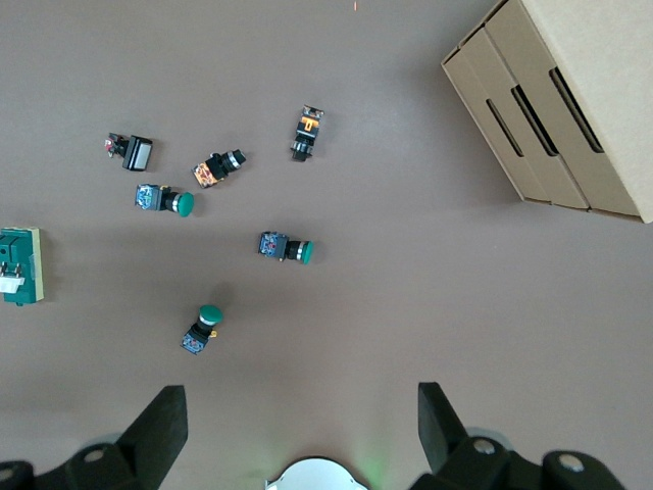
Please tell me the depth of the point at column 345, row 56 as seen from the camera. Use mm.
568 millimetres
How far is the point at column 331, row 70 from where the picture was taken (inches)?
22.6 inches
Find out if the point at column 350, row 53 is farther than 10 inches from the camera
yes
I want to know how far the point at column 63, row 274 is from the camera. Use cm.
64.7 centimetres
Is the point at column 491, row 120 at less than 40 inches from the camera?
yes
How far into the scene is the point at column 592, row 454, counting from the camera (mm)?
686 millimetres
